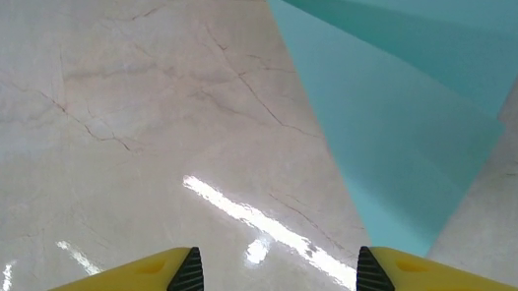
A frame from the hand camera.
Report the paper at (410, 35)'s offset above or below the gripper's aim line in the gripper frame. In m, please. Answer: 0.037m up
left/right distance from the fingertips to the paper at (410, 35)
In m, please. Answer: 0.051m to the right
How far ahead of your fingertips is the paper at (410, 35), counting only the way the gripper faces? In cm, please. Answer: 8.0cm
